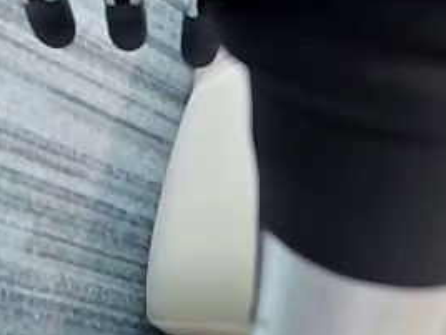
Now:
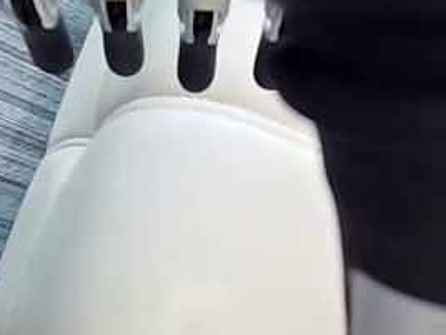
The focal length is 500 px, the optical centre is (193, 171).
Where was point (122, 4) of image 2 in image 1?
on the gripper
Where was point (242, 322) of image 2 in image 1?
out of view
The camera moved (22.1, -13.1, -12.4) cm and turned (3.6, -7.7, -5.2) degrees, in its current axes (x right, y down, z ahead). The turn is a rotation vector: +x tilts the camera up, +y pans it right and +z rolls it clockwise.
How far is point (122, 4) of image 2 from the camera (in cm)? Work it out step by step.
Match in image 1: it moves with the camera, so can't triangulate
Depth by eye: about 15.0 cm
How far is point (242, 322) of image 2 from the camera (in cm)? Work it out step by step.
Match in image 1: out of view, so can't triangulate
Depth by eye: about 25.5 cm
